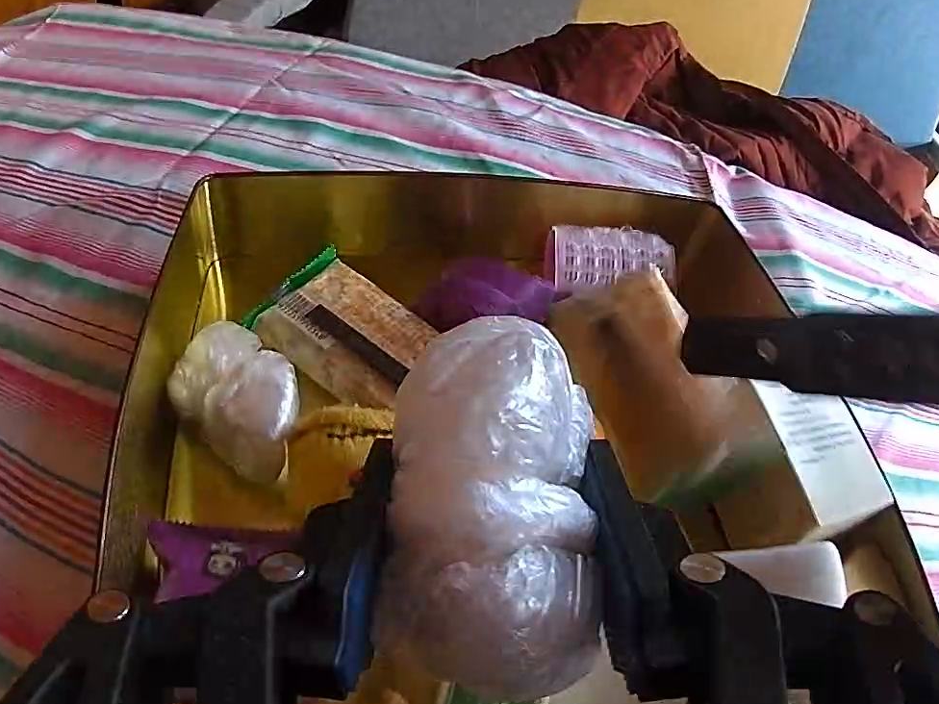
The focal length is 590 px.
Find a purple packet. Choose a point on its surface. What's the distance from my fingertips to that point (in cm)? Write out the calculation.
Where the fingertips would meet: at (489, 449), depth ≈ 13.1 cm
Purple packet: at (473, 288), depth ≈ 25.6 cm
Forward = object depth - fingertip depth = 25.6 - 13.1 = 12.5 cm
Right of the fingertips ≈ -0.7 cm
Down from the fingertips ≈ -3.8 cm
Distance = √(forward² + right² + down²) = √(12.5² + (-0.7)² + (-3.8)²) = 13.1 cm
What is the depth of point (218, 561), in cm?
15.0
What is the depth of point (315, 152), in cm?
36.0
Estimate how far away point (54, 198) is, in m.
0.29
